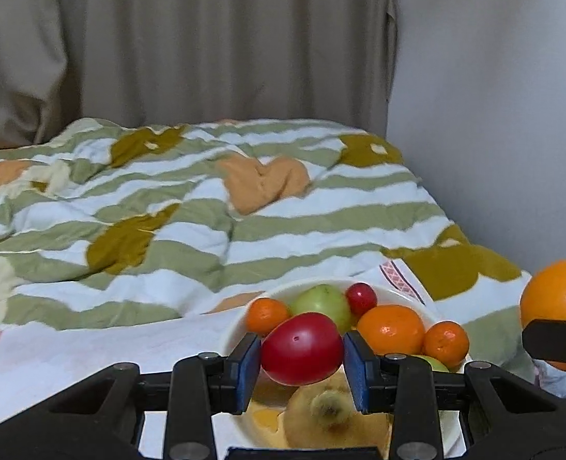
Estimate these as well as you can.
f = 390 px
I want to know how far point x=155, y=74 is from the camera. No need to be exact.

Maybe 123cm.

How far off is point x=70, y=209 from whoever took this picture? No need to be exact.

Somewhere near 78cm.

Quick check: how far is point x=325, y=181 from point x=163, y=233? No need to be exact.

Around 42cm.

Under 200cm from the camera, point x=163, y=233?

Yes

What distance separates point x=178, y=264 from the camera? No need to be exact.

Looks like 62cm.

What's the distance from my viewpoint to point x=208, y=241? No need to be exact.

The camera is 70cm from point x=208, y=241.

